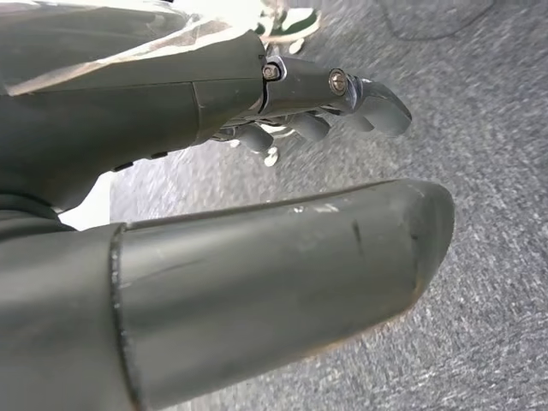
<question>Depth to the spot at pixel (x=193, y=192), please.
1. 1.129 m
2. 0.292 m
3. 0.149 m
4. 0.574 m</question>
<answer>1</answer>
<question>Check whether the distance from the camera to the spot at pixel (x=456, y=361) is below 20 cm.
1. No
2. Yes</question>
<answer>1</answer>
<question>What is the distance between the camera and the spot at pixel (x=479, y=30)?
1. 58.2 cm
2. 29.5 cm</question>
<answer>1</answer>
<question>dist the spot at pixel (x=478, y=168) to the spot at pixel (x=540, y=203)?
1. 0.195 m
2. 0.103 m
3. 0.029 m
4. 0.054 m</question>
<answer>2</answer>
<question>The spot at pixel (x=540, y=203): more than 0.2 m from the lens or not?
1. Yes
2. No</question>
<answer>1</answer>
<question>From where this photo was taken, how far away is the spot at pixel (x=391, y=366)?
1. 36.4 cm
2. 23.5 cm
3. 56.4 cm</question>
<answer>3</answer>
